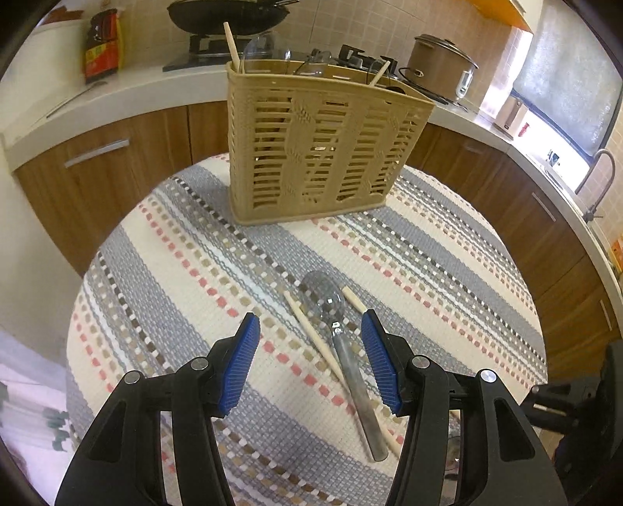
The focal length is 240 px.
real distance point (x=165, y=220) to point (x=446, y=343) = 0.30 m.
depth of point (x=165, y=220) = 0.21 m.
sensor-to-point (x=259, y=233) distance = 0.23 m.
